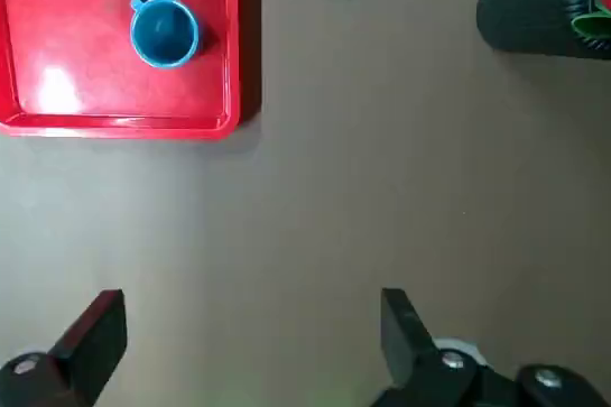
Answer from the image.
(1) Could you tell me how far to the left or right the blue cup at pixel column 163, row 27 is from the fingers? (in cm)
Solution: Left: 13.5 cm
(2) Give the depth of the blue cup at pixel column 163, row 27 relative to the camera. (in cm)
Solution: 52.3 cm
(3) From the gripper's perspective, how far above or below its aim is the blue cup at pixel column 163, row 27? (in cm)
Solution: Up: 14.8 cm
